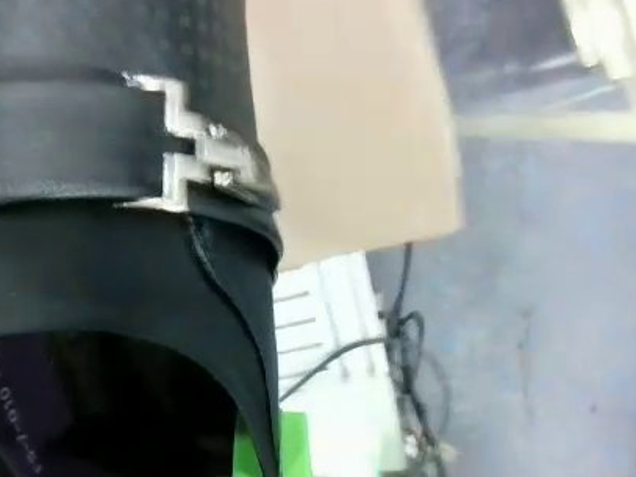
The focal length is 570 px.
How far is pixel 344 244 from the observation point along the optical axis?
0.420 meters

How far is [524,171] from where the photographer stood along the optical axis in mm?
1310

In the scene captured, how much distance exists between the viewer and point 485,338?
143.2 cm

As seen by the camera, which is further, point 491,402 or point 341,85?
point 491,402

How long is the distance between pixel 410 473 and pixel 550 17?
1.090 metres

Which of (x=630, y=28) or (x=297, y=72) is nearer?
(x=297, y=72)

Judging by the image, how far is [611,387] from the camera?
150.3 centimetres

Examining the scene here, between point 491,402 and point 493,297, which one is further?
point 491,402

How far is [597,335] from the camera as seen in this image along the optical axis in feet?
4.754

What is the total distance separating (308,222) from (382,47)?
136 millimetres

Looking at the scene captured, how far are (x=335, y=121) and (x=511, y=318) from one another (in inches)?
46.22

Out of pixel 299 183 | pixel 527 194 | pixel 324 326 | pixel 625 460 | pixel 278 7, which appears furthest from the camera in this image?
pixel 625 460

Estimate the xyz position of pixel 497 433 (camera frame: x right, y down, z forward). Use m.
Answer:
(0.529, 0.551, 1.524)

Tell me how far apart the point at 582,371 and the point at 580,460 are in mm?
343

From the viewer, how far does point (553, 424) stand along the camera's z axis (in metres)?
1.528

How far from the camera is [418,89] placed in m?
0.388

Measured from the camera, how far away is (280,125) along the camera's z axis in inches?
15.40

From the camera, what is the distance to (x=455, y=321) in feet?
4.637

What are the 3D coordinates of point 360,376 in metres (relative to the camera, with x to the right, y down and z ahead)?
(0.047, 0.146, 0.597)

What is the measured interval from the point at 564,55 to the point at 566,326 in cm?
70.1

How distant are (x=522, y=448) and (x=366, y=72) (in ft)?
4.893

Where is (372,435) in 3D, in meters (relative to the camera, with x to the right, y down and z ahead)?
(0.063, 0.216, 0.602)

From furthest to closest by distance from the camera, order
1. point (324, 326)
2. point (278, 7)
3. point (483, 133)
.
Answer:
point (483, 133) → point (324, 326) → point (278, 7)
